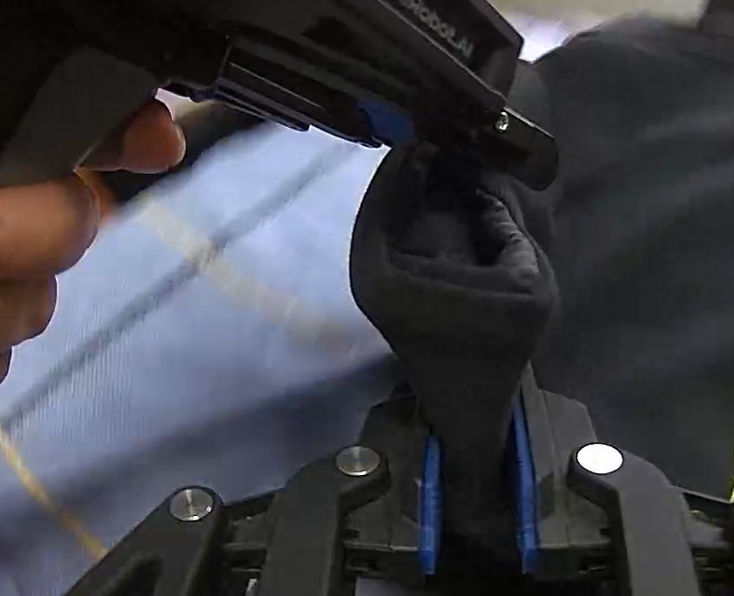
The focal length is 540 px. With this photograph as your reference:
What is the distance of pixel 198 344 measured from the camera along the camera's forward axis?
0.259 metres

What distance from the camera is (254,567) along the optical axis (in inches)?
2.80

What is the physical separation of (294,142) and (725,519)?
1.193 ft

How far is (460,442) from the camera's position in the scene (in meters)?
0.090

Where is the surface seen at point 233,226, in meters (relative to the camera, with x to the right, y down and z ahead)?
(-0.082, -0.041, 0.316)

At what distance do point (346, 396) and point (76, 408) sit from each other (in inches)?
5.37

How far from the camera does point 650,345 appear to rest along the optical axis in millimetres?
147

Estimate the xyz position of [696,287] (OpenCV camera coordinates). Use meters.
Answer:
(0.096, -0.001, 0.135)

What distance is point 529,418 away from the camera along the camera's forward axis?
0.294 ft

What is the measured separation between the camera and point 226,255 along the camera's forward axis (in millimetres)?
300

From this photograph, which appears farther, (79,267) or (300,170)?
(300,170)

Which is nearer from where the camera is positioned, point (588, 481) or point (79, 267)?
point (588, 481)

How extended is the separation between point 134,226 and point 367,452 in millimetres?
291

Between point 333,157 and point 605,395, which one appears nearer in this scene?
point 605,395

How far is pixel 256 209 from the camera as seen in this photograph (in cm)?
32.6

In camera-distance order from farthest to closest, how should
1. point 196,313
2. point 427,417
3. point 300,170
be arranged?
1. point 300,170
2. point 196,313
3. point 427,417

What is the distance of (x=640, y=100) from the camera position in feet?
0.532

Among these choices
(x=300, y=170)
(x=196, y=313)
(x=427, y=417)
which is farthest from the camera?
(x=300, y=170)

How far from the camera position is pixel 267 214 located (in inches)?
12.69

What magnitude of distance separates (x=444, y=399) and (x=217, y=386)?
17.6 centimetres

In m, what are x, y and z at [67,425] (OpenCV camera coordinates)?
(-0.148, 0.065, 0.226)

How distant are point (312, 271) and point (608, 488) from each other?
23.4cm

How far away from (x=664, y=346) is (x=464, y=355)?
9.4 centimetres
